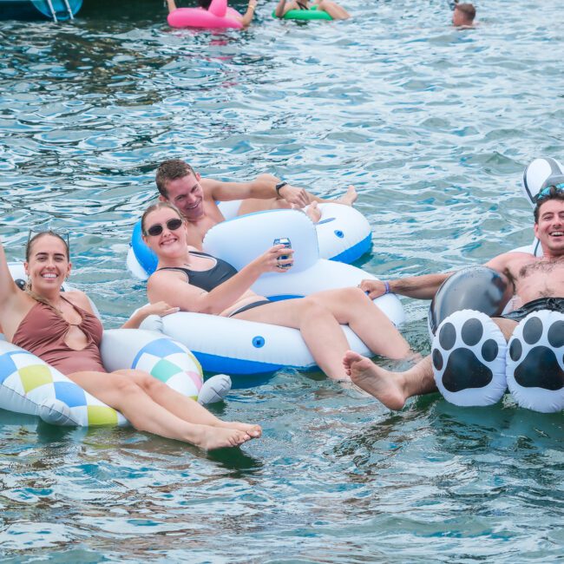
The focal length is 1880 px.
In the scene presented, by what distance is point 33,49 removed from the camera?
2869 centimetres

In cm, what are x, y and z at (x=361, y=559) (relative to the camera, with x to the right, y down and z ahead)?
(29, 102, 689)

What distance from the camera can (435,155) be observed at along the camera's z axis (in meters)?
20.6

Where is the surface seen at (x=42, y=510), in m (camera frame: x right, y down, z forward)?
(-1.00, 0.95, 7.82)

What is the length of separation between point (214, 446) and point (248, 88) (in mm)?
17173

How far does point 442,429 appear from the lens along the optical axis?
376 inches

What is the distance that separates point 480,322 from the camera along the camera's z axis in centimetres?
983

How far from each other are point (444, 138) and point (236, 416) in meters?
11.9

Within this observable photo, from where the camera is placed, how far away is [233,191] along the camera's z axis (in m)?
14.7

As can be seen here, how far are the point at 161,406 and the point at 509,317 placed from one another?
7.25 ft

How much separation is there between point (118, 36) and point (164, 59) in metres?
2.79

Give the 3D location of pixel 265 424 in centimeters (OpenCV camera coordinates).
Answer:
(-9, 75, 987)

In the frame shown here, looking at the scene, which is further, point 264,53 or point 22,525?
point 264,53

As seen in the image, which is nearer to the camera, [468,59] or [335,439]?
[335,439]

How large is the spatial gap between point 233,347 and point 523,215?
20.8 feet

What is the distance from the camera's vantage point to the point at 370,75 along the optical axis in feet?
89.2

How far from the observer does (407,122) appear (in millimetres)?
22937

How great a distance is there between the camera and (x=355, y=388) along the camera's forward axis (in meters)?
10.8

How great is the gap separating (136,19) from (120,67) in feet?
21.7

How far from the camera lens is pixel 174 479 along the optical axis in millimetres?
8531

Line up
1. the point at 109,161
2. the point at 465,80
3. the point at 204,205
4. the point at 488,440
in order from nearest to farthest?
the point at 488,440 → the point at 204,205 → the point at 109,161 → the point at 465,80

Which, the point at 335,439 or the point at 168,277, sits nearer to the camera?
the point at 335,439

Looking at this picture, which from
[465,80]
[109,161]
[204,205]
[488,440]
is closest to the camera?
[488,440]
